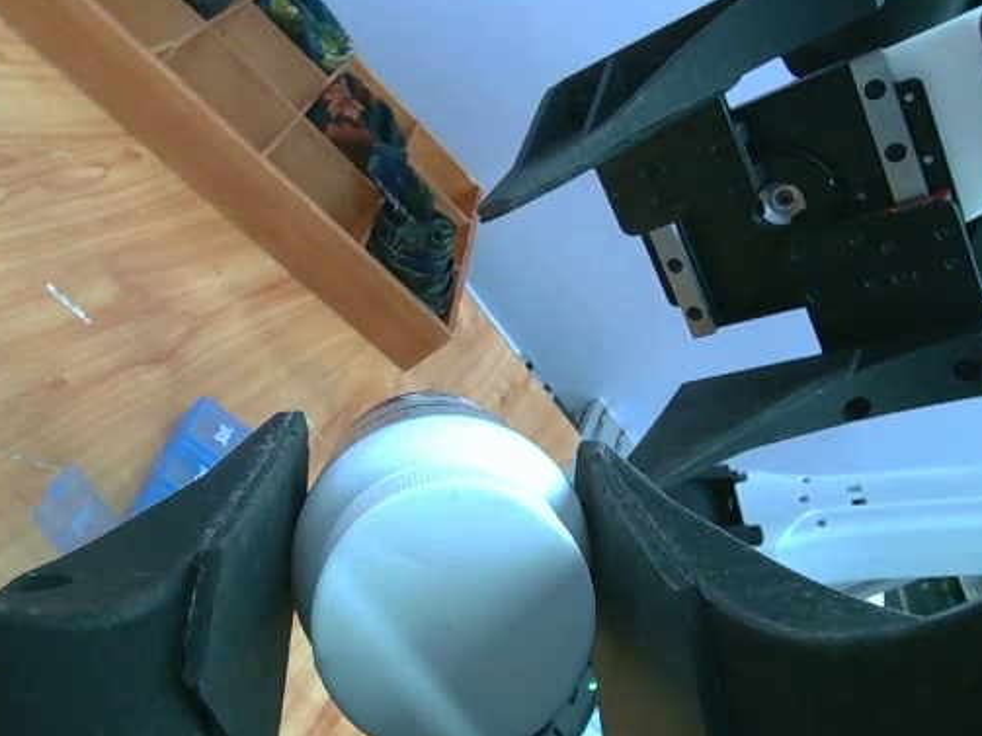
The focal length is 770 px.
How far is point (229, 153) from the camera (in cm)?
47.3
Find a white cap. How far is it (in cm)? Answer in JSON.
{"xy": [450, 623], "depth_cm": 10.0}
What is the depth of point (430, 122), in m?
0.763
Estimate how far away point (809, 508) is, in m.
0.442
